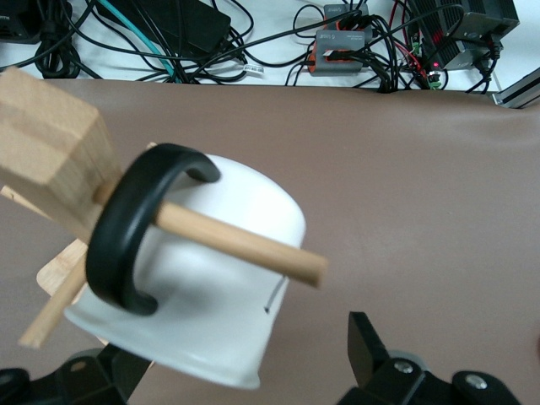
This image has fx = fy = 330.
1. The cup at pixel (194, 278) and pixel (13, 149): which one is nearer to the camera? Return JSON.
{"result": "pixel (13, 149)"}
2. So how far away from us is pixel (328, 138) in this picture? Measure in millimeters. Return JSON.
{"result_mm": 527}
3. Given 1000 mm, is pixel (124, 168) nearer the camera than that? Return JSON.
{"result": true}
4. Compare the depth of pixel (284, 86) and pixel (122, 132). Which is farther? Return JSON.
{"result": "pixel (284, 86)"}
5. I want to know how far pixel (284, 177) is from the camera. Measure in millimeters. Return JSON.
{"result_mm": 485}
6. Less than 290 mm between the lens and pixel (445, 174)? Return JSON.
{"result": false}
7. Estimate the real-world distance between pixel (13, 149) and the cup at pixel (194, 278). Measure in millimeters. Return JSON.
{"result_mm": 66}
8. Roughly how far is pixel (328, 138) from pixel (122, 132) in the actual scene? Measure in millimeters. Return JSON.
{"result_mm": 305}
